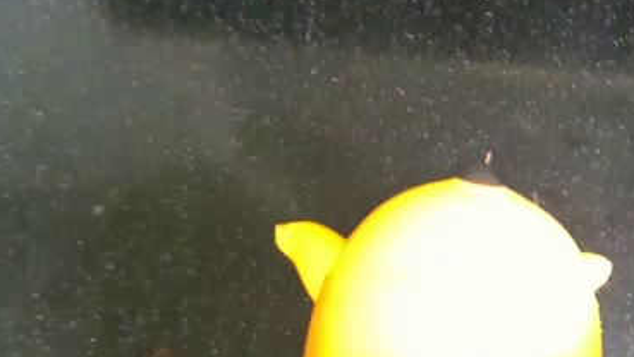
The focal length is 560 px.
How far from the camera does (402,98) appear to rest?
247 mm

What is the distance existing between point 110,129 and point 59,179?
0.030 metres

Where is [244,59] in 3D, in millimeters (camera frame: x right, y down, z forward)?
(-31, -54, 264)

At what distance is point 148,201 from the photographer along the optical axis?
0.250 m

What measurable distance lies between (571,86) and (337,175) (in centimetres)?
11.0

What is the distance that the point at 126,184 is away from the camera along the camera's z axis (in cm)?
25.4

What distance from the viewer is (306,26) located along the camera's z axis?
26.4cm

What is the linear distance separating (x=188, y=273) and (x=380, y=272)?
0.508ft

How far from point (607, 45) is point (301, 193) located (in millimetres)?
152

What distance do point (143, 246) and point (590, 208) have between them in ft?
0.617

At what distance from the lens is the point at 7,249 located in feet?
0.829

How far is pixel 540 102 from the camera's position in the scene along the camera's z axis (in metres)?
0.236

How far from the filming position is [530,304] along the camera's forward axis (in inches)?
3.60

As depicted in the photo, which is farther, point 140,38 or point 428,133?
point 140,38

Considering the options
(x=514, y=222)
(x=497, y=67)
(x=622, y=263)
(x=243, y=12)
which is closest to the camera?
(x=514, y=222)

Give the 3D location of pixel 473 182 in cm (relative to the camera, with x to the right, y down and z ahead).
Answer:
(3.1, 0.1, 10.6)

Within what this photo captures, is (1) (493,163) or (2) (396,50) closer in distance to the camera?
(1) (493,163)

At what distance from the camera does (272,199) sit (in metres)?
0.242

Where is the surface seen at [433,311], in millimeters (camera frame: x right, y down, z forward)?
(20, 23, 92)

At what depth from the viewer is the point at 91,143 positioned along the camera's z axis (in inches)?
10.32

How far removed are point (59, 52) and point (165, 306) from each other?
0.131m

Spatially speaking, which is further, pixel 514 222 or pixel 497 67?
pixel 497 67

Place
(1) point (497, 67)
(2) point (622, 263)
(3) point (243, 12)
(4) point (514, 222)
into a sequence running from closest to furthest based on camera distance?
(4) point (514, 222)
(2) point (622, 263)
(1) point (497, 67)
(3) point (243, 12)
